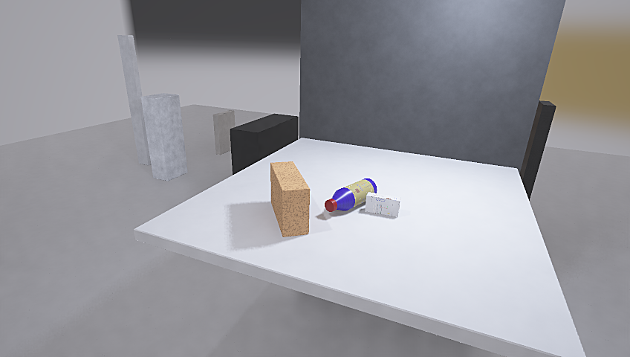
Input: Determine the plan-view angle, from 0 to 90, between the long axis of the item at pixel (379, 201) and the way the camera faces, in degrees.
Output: 71
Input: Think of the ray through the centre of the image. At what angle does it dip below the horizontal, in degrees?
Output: 22
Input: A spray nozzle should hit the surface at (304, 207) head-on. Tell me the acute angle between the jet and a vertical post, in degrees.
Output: 90
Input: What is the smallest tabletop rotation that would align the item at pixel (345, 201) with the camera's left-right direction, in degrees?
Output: 46
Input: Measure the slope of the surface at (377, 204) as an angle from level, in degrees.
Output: 90
